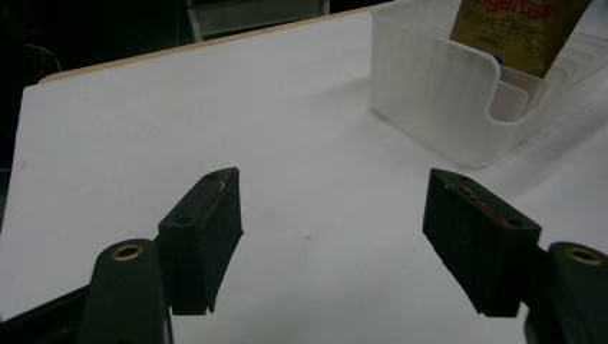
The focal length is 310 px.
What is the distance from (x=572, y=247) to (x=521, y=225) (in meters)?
0.010

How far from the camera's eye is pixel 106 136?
29.1cm

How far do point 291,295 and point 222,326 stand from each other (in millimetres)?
40

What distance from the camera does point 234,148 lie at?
275mm

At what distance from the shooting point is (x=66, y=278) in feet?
0.615

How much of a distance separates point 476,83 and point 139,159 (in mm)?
269

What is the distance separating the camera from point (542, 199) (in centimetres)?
22.7

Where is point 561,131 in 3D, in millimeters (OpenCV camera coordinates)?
(240, -39, 288)

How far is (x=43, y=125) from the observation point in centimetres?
30.6

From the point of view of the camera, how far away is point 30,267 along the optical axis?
19.4 cm

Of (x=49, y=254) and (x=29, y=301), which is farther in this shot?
(x=49, y=254)

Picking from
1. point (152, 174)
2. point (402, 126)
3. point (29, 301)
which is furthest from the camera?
point (402, 126)

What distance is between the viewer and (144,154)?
272 millimetres

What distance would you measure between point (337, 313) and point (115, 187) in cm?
19.4

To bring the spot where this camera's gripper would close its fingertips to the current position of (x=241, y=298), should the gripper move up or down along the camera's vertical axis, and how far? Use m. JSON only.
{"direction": "down", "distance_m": 0.065}

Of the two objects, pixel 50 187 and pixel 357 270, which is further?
pixel 50 187

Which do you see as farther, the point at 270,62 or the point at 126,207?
the point at 270,62

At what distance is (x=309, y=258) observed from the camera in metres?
0.195

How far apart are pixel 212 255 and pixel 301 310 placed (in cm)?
11.4

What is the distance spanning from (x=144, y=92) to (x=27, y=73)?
141.0cm

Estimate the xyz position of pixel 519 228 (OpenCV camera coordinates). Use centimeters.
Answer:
(4.6, 1.2, 6.6)

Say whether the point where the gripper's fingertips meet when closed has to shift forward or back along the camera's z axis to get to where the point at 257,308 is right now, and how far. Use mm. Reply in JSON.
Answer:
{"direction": "forward", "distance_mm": 59}

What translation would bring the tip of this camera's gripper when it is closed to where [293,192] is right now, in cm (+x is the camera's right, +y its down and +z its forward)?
(-1.8, 0.8, 12.3)

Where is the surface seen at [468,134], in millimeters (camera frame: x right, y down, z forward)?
(124, -29, 234)

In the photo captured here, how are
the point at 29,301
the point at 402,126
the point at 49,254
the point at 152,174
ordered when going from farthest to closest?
the point at 402,126
the point at 152,174
the point at 49,254
the point at 29,301

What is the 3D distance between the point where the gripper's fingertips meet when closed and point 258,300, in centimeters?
9.7

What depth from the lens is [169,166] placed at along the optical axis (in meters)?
0.259
